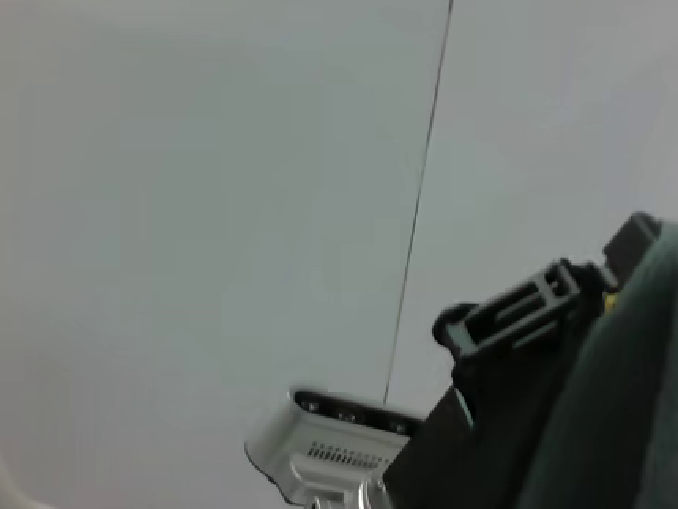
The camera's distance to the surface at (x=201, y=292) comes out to 28.8 in.
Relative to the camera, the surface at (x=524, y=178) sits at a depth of 30.9 in.
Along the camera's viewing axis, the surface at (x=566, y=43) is 32.1 in out.
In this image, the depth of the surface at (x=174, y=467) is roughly 27.9 in.
